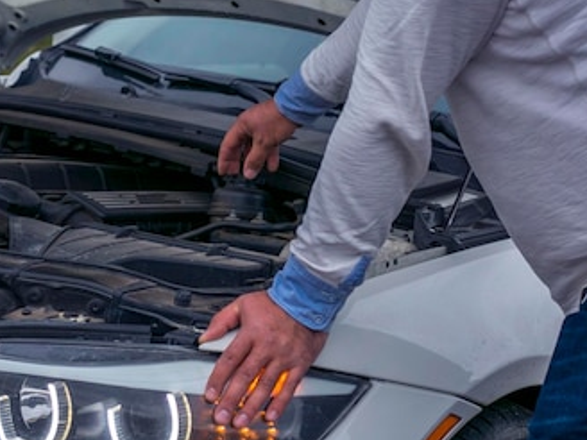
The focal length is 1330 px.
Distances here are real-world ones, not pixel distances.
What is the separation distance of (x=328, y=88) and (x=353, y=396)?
2.15 feet

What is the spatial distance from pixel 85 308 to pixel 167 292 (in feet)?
0.52

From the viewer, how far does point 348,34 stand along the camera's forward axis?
264cm

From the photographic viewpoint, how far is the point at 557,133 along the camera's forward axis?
1969 millimetres

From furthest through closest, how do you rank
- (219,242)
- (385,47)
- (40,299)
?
(219,242)
(40,299)
(385,47)

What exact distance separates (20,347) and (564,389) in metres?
0.92

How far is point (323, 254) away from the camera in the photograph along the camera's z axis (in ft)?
6.82

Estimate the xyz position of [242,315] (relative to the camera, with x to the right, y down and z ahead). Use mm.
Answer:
(-85, 159, 2209)

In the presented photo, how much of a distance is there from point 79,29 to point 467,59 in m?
2.83

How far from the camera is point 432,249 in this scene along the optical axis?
2.72 m

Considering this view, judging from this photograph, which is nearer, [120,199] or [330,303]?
[330,303]

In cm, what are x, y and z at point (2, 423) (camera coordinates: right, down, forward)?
(-49, 35, 225)

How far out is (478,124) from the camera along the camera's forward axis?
6.78 ft

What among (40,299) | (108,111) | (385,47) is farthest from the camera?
(108,111)

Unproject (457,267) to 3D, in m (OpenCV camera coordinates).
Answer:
(0.33, 0.10, 2.71)

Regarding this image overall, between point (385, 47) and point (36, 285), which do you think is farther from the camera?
point (36, 285)

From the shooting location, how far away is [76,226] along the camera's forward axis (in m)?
3.09

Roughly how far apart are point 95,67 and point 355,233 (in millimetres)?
2364

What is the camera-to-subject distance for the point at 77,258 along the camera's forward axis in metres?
2.78

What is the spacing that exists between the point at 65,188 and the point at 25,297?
98 cm

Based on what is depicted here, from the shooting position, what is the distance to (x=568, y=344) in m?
2.05

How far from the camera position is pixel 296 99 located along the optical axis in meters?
2.74
